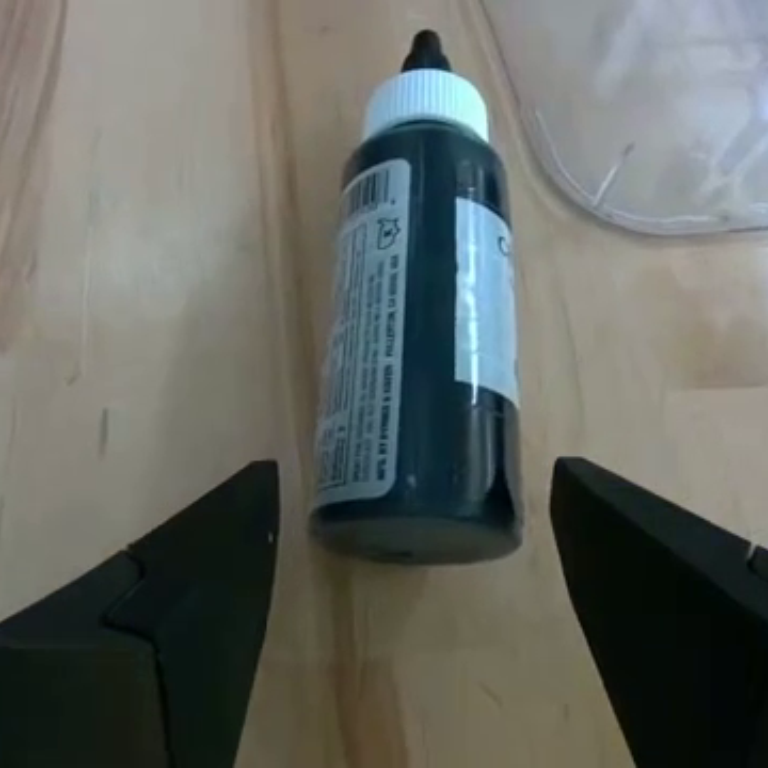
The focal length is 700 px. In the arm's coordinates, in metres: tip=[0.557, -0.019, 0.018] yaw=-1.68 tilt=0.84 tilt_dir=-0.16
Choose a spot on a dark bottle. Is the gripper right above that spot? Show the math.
Dark bottle: at (414, 338)
Spot straight below the gripper: (434, 497)
Offset right in the picture ≈ -0.003 m
Offset up in the picture ≈ 0.021 m
Picture right, in the arm's axes = (cos(yaw), sin(yaw)) = (cos(-1.68), sin(-1.68)) = (-0.109, -0.994)
Picture up, in the arm's axes = (-sin(yaw), cos(yaw)) = (0.994, -0.109)
Move = offset right × picture right + offset up × picture up = -0.003 × (-0.109, -0.994) + 0.021 × (0.994, -0.109) = (0.021, 0.001) m
New position = tip + move = (0.557, -0.019) + (0.021, 0.001) = (0.578, -0.018) m
Length of the move = √(0.021² + 0.001²) = 0.021 m
Lined up (within 0.02 m)? 0.021 ≥ 0.02, so no
